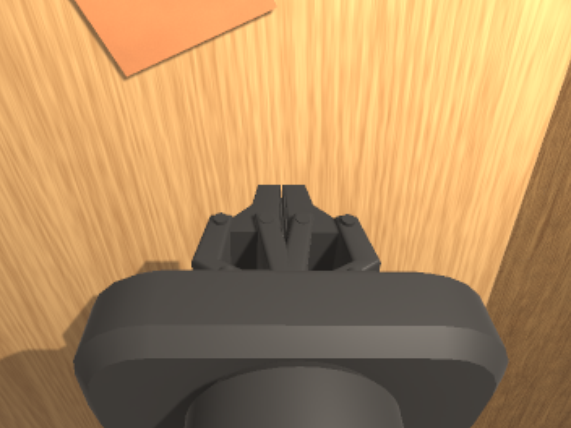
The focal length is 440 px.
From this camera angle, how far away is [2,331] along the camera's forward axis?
1.227ft

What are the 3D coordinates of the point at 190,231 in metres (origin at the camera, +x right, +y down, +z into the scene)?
(-0.067, 0.010, 0.307)

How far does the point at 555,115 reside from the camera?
949 millimetres

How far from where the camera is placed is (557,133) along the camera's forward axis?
3.212 feet

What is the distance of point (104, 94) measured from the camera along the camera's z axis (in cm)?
23.7

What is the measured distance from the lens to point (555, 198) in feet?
3.618

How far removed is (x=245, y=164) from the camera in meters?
0.272

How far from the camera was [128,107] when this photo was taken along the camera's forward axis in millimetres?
243

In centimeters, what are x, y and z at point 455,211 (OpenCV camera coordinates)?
(11.4, -0.4, 30.4)

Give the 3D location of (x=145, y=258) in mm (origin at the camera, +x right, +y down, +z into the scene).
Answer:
(-104, 31, 323)

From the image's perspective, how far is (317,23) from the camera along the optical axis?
21.6 centimetres

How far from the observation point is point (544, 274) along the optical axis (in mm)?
1285
